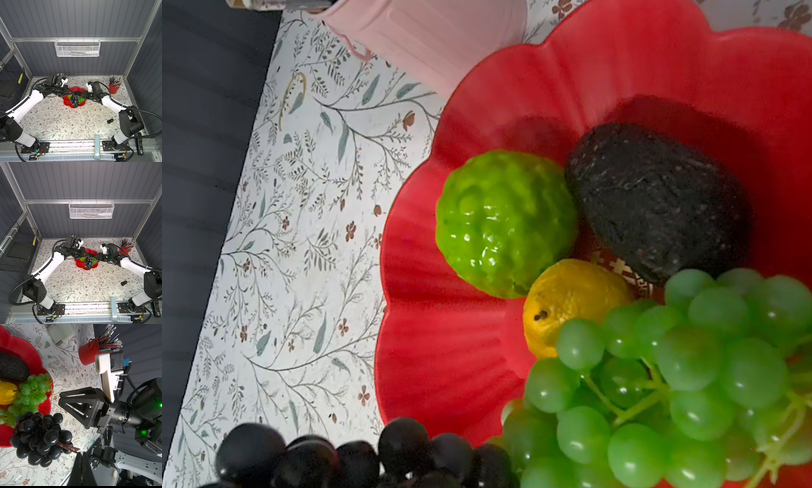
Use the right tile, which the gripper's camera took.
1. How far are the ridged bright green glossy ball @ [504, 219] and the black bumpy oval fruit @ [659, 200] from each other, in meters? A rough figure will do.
About 0.07 meters apart.
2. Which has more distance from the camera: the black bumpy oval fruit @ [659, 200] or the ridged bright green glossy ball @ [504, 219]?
The ridged bright green glossy ball is more distant.
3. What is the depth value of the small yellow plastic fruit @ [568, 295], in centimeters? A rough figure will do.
About 20 centimeters from the camera.
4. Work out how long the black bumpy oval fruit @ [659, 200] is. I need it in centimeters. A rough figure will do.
close to 8 centimeters
